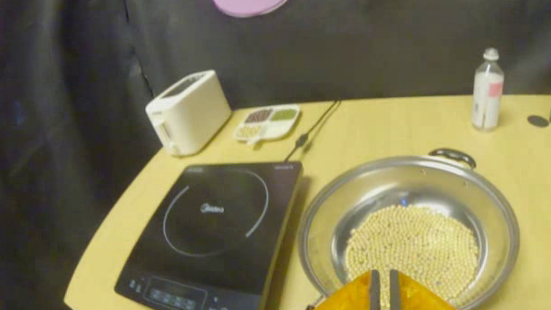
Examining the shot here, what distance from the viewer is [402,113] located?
0.647 meters

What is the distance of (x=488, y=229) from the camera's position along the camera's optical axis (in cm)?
29.3

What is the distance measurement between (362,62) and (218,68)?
0.405 meters

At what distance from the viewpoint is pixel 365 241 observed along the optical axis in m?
0.393

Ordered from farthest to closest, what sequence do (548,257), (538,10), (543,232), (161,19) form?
1. (161,19)
2. (538,10)
3. (543,232)
4. (548,257)

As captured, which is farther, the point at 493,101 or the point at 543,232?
the point at 493,101

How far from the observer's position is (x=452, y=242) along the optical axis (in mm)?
331

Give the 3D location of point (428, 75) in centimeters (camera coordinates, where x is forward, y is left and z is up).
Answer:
(63.5, -37.1, 23.3)

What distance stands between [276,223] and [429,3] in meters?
0.604

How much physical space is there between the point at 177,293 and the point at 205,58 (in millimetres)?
675

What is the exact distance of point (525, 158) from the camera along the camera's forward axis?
0.400m

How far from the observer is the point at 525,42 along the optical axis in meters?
0.461

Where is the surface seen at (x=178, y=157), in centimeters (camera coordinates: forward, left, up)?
(77.3, 26.9, -0.7)

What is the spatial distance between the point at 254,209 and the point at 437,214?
0.926 feet

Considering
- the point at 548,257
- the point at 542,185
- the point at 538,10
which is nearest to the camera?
the point at 548,257

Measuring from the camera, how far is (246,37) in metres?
0.711

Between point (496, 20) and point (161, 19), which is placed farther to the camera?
point (161, 19)

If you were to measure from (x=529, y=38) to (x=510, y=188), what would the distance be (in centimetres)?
45.6

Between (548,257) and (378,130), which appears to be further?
(378,130)

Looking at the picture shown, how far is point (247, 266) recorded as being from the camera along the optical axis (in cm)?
36.9

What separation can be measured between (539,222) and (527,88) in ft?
1.619

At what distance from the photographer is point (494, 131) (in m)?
0.489

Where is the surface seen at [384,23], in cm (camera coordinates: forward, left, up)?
(58.4, -22.9, 35.4)
